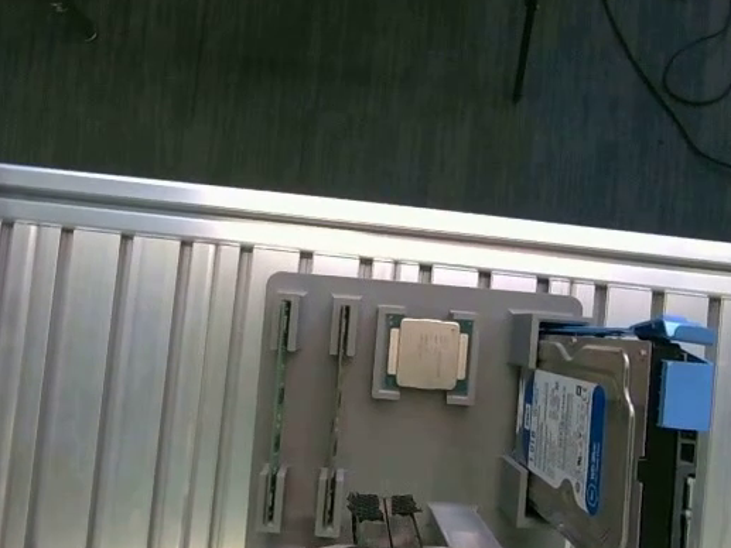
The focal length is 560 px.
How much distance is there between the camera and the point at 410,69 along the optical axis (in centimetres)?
126.5

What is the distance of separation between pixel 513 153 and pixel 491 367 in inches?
38.93

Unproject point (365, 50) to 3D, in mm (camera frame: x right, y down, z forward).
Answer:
(0, -497, 1263)

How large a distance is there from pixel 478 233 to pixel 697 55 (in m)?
1.27

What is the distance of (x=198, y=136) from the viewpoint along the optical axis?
3.993ft

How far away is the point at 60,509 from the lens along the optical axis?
0.35m

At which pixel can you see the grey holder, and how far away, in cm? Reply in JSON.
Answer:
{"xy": [327, 482], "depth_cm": 33.6}

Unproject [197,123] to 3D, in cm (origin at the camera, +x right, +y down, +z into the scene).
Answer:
(-36.6, -32.7, 122.0)

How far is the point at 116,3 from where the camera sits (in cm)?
124.2

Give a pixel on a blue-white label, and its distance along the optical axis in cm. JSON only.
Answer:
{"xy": [566, 437], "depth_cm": 27.9}

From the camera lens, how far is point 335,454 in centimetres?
35.1

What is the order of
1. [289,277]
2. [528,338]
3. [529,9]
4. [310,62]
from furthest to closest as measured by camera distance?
[310,62] → [529,9] → [289,277] → [528,338]

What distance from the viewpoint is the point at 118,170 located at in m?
1.20

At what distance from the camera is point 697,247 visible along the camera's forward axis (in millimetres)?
383

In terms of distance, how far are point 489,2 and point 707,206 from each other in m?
0.68

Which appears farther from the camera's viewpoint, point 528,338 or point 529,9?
point 529,9

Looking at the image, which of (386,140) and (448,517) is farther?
(386,140)

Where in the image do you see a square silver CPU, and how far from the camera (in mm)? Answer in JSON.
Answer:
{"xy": [423, 352], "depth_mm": 347}

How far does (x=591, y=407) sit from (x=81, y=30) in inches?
52.16

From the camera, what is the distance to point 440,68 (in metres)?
1.27
